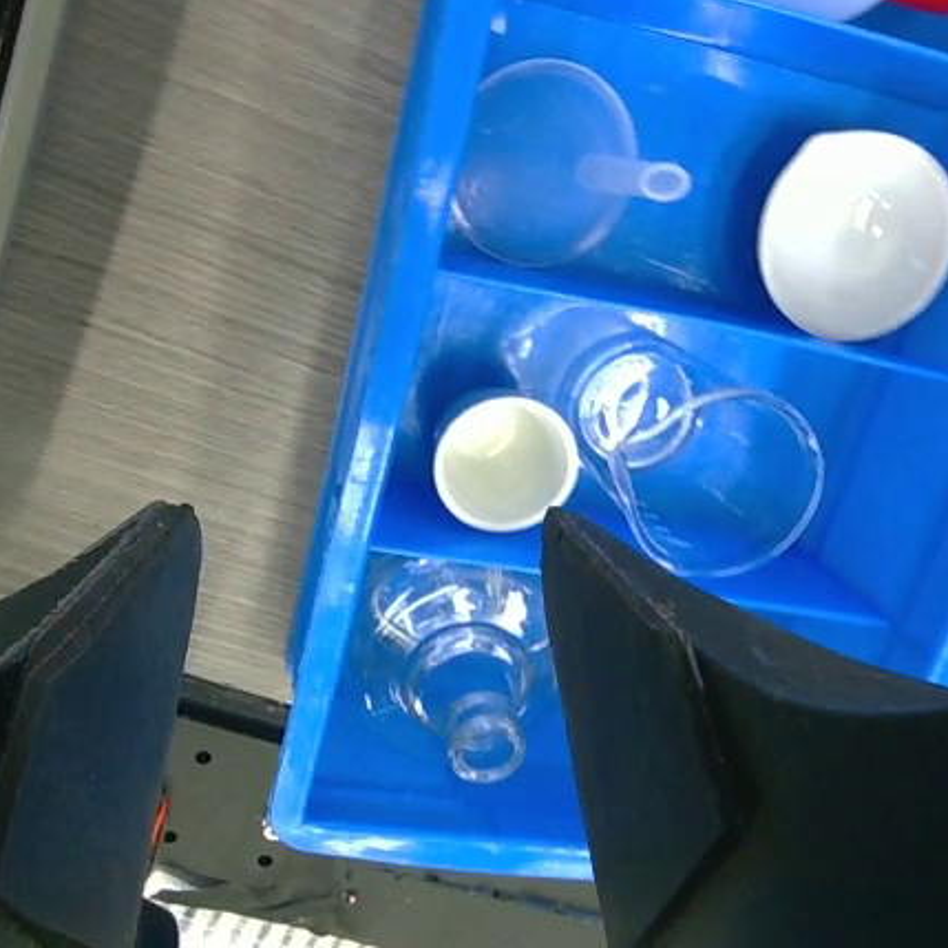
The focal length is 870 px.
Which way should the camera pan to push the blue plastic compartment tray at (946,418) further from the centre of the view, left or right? Left.
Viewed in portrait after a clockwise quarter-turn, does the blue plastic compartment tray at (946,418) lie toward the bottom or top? Bottom.
